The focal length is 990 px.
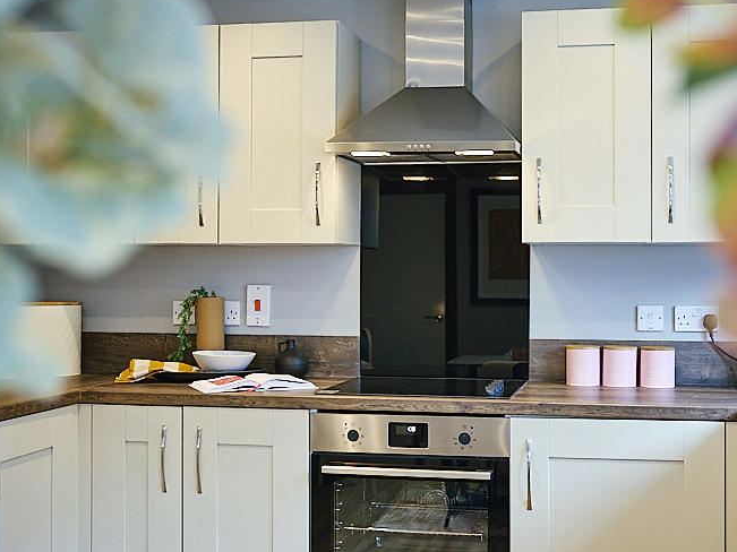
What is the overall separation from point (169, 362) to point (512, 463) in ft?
4.80

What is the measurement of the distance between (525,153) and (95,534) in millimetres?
1993

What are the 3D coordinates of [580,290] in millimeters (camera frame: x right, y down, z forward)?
(797, 53, 3677)

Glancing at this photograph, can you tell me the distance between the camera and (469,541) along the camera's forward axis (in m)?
3.14

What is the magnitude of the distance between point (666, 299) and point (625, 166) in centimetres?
58

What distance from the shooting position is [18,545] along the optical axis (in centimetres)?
316

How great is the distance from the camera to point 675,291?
3582 millimetres

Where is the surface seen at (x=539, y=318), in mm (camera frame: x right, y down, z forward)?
(648, 161, 3716)

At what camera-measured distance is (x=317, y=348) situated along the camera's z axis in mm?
3923

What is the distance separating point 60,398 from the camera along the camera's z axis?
11.0ft

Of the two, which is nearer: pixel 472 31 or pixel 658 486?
pixel 658 486

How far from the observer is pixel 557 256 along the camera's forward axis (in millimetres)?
3693

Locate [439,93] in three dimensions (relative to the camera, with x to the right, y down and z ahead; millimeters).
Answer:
(257, -657, 3540)

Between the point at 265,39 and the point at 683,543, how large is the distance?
2.27 metres

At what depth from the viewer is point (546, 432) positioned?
3096 millimetres

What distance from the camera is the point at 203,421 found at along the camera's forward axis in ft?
11.0

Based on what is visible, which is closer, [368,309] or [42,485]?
[42,485]

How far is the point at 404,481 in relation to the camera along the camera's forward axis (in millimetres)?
3157

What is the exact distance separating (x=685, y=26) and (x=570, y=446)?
1.38 m

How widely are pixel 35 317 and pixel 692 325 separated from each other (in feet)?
8.04
